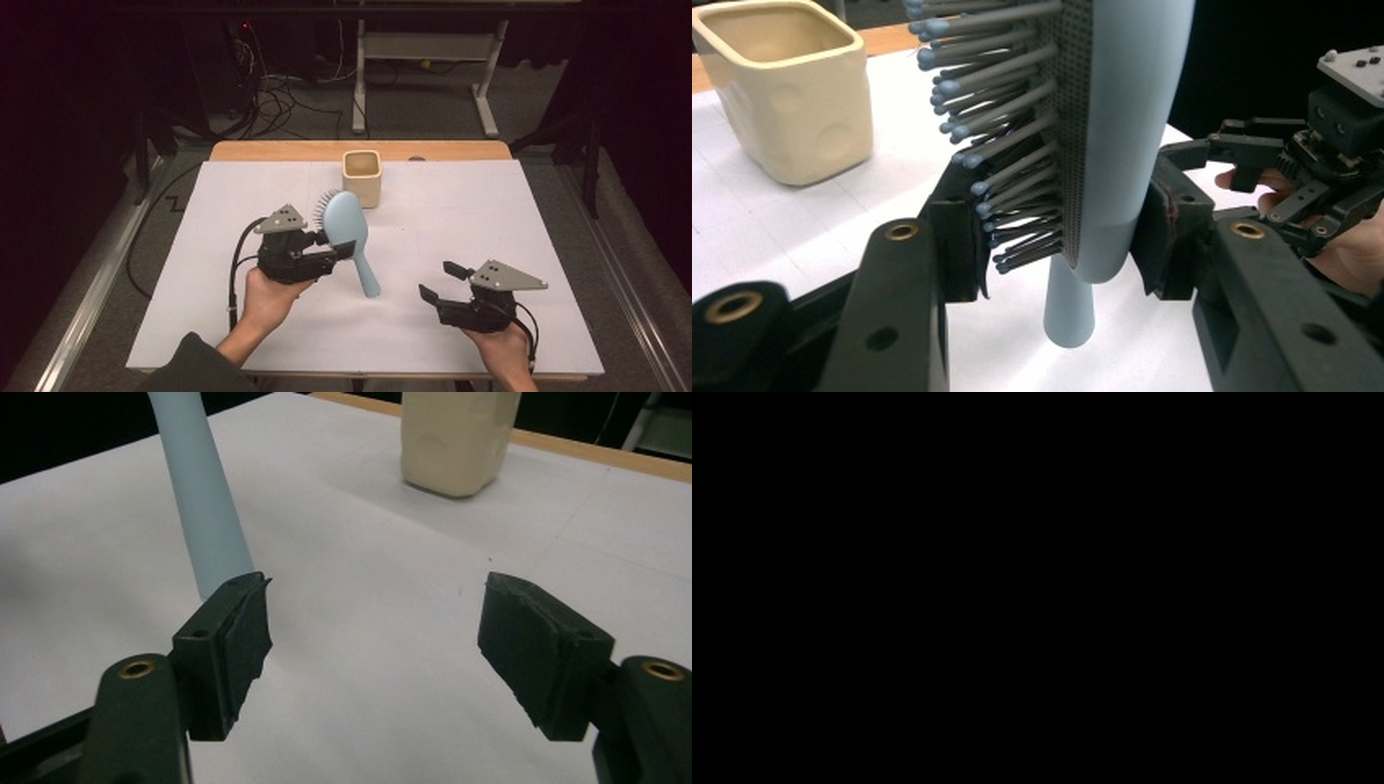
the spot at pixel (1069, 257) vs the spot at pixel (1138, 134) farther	spot at pixel (1069, 257)
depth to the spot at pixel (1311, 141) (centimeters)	23.4
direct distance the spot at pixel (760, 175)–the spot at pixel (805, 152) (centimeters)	5.8
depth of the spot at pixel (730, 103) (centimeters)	24.0
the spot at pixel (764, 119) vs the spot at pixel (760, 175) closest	spot at pixel (764, 119)
